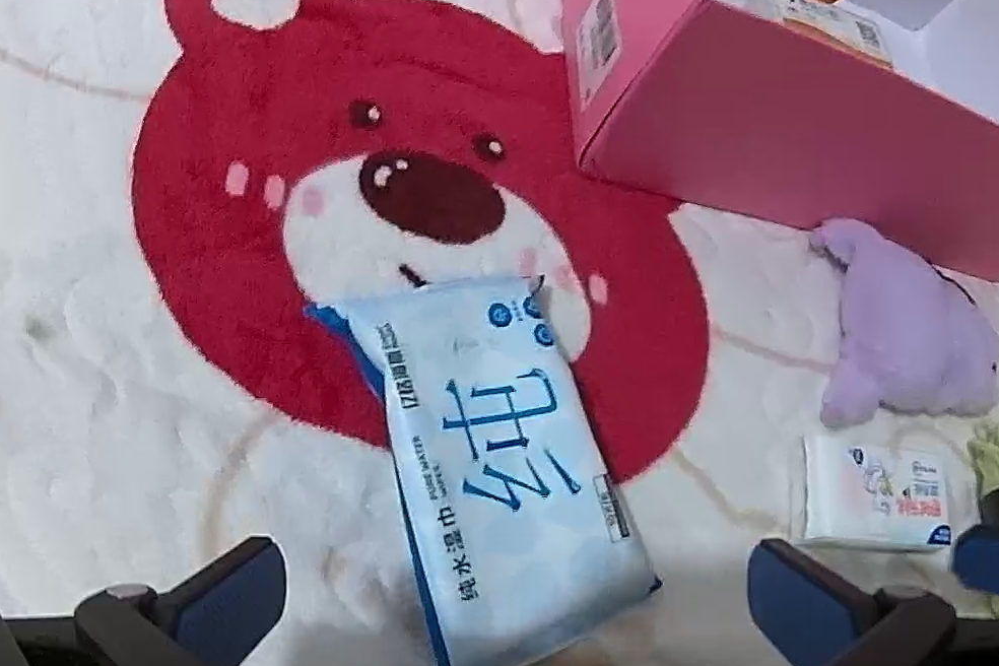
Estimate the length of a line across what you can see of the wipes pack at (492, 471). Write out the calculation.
Actual span ~ 11.9 cm
Endpoints: (430, 284), (553, 653)
Span in pixels = sqrt((553 - 430)**2 + (653 - 284)**2) = 389 px
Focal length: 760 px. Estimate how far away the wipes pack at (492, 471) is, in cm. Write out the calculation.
Distance from the camera = focal length * actual span / span in pixels = 760 * 11.9 / 389 = 23.2 cm
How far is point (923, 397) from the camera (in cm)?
30.2
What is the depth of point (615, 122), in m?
0.270
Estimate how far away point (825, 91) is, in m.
0.242
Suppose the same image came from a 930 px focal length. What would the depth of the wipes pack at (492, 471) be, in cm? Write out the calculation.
Distance from the camera = focal length * actual span / span in pixels = 930 * 11.9 / 389 = 28.4 cm
